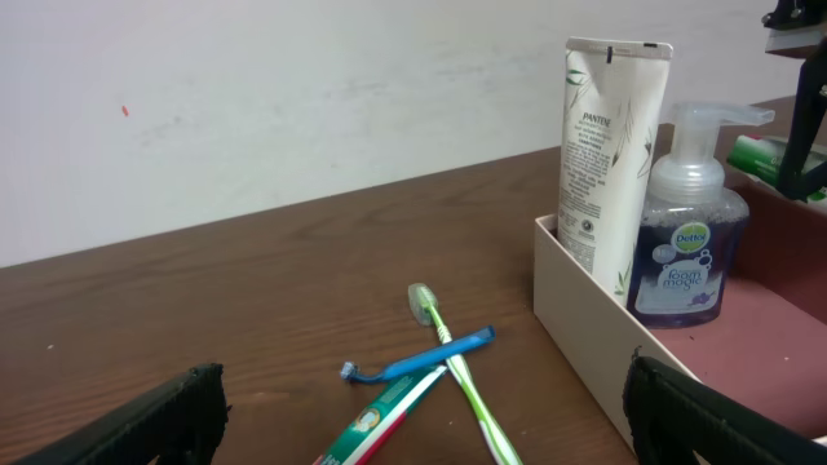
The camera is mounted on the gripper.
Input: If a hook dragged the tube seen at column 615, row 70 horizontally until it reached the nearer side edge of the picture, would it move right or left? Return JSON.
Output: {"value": "right"}
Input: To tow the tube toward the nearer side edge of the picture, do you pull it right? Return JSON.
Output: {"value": "yes"}
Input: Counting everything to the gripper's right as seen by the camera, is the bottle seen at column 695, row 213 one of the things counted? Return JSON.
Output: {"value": "yes"}
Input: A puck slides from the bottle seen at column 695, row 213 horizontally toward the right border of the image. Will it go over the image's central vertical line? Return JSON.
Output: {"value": "no"}
